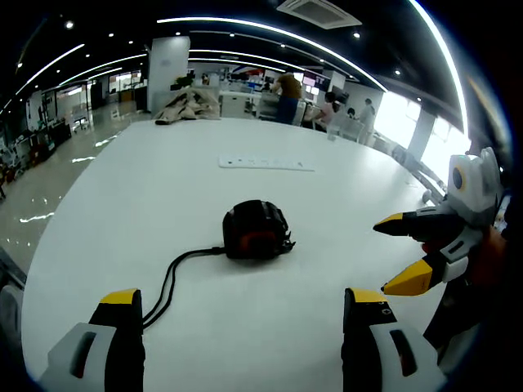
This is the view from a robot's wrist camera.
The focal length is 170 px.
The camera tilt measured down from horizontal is 36°.
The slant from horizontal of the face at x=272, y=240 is 88°.
